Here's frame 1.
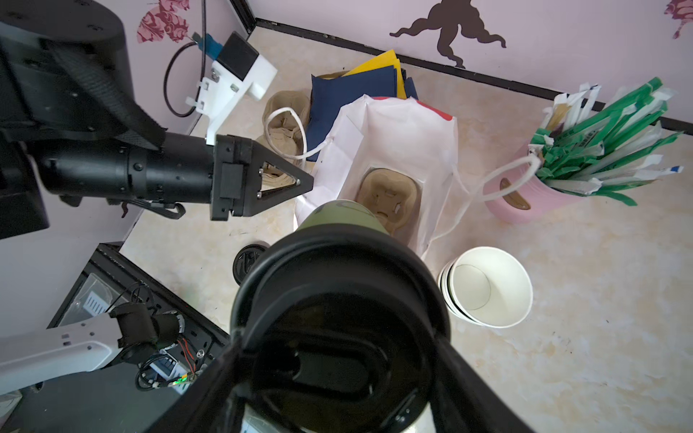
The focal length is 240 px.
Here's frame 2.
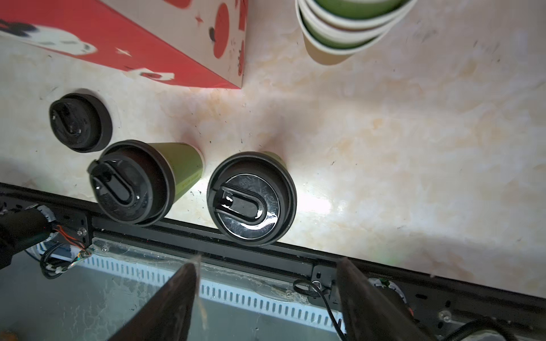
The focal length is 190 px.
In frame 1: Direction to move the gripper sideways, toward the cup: right.
